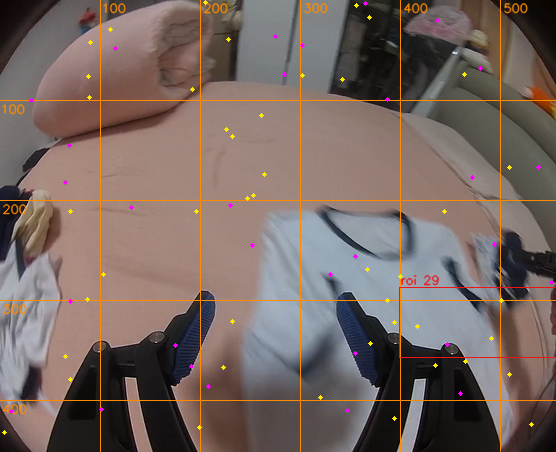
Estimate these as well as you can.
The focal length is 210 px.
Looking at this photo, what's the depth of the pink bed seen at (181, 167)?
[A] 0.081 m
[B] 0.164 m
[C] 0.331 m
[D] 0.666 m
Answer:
[C] 0.331 m
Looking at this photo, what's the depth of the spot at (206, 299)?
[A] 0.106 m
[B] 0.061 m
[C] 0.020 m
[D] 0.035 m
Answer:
[A] 0.106 m
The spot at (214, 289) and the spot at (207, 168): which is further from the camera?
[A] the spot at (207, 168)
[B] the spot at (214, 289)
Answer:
[A] the spot at (207, 168)
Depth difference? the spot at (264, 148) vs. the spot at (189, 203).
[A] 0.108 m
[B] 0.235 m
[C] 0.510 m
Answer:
[A] 0.108 m
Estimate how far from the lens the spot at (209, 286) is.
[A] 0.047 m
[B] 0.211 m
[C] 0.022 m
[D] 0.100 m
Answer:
[B] 0.211 m
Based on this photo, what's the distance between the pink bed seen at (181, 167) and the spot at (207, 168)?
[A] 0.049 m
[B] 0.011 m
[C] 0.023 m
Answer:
[A] 0.049 m
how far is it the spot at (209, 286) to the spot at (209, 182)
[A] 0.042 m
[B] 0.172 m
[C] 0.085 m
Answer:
[B] 0.172 m
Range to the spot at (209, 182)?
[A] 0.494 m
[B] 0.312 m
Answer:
[B] 0.312 m
